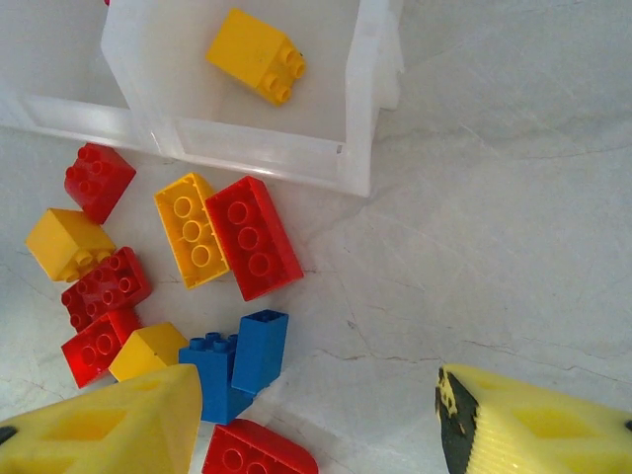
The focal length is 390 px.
> For reaching the yellow lego located at column 249, row 49, does the yellow brick located at column 150, row 350 go up or down in the picture?
Up
> Along the horizontal axis, is the gripper to the left of the yellow brick located at column 150, row 350? Answer yes or no.
No
> Tell me if the gripper is on the right or left side of the yellow lego located at column 249, row 49 as shown in the photo.
Right
> Is a 7.6 cm forward movement of the gripper going to overshoot the yellow lego located at column 249, row 49 with the fingertips? Answer yes or no.
No
